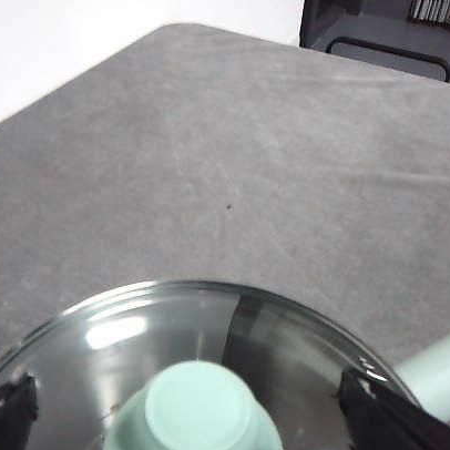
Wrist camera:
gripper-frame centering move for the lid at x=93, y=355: 3.7 centimeters to the left / 2.6 centimeters down.
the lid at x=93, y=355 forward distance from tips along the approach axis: 5.9 centimeters.
